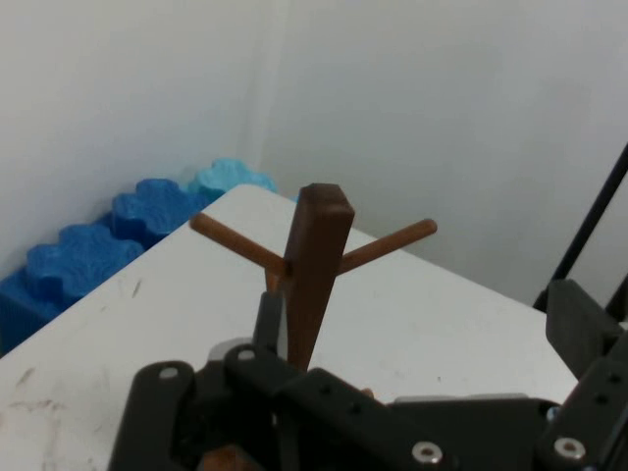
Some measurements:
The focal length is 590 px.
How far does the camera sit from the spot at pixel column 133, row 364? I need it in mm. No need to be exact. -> Maybe 571 mm.
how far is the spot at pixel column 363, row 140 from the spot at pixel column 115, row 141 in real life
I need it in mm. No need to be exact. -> 546 mm
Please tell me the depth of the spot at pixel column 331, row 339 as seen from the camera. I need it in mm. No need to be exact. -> The spot at pixel column 331, row 339 sits about 659 mm away.
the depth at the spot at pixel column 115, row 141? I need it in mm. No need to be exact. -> The spot at pixel column 115, row 141 sits about 832 mm away.
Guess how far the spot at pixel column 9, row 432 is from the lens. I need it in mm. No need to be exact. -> I'd estimate 489 mm.
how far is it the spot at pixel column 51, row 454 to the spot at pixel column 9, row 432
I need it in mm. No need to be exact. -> Just about 42 mm.
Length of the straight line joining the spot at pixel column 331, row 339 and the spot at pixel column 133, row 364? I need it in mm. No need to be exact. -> Roughly 210 mm in a straight line.
